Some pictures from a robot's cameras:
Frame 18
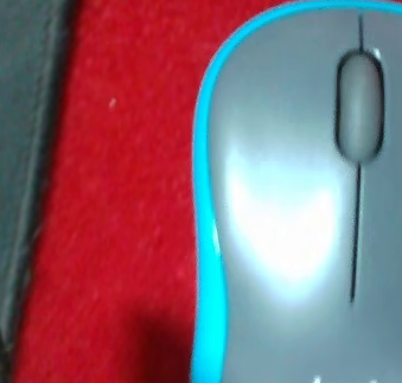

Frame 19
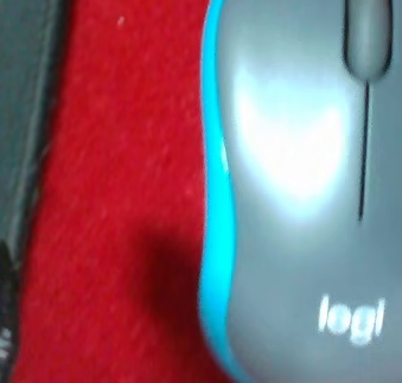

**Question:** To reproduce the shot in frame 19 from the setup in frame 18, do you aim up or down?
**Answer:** down

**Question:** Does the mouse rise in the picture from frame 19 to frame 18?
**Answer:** no

